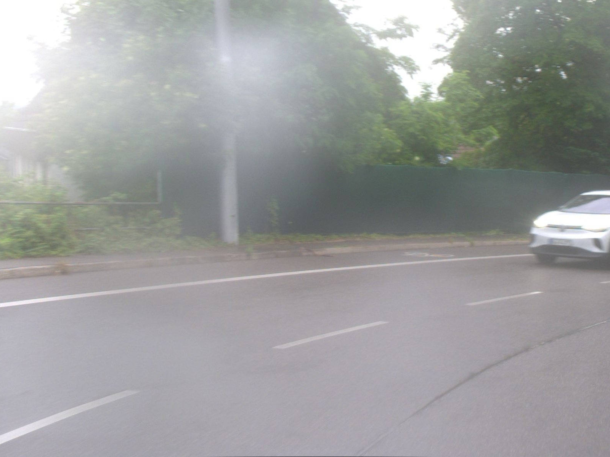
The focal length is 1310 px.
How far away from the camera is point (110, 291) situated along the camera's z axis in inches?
682

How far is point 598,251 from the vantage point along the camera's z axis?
89.2ft

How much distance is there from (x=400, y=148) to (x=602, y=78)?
472 inches

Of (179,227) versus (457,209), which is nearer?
(179,227)

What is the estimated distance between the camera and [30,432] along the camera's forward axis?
8.14 m

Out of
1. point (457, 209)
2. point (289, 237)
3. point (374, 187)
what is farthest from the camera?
point (457, 209)

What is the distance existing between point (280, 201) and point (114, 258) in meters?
7.15

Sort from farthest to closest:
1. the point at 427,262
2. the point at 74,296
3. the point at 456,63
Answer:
the point at 456,63 > the point at 427,262 > the point at 74,296

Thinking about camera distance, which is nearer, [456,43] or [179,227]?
[179,227]

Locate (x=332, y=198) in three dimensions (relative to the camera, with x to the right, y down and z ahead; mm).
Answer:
(625, -680, 29950)

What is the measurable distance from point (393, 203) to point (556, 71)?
13.2 m

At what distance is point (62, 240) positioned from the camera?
71.7 feet

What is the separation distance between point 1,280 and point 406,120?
17794 mm

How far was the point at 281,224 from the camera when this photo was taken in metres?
28.1

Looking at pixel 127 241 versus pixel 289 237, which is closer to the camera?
pixel 127 241

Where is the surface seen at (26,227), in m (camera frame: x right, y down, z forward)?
(-4.52, -0.02, 21.19)

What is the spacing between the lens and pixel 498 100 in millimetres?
39824

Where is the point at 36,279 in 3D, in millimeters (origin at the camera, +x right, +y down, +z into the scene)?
(-3819, 717, 18598)

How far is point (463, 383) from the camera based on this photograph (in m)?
10.9

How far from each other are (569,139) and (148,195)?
23061 millimetres

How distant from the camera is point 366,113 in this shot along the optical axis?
28830 mm

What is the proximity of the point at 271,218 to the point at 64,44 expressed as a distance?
20.2 ft

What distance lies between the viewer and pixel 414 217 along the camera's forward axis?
1284 inches
